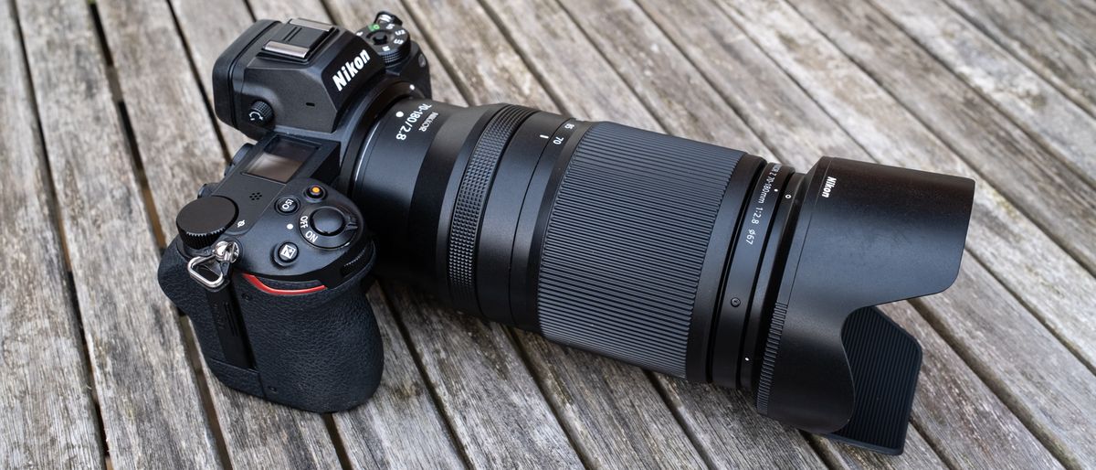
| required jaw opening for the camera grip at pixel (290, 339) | 81 millimeters |
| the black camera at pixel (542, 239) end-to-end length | 252 millimeters |
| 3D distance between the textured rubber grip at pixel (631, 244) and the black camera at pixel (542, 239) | 31 millimeters |
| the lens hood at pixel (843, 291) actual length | 87 millimeters |
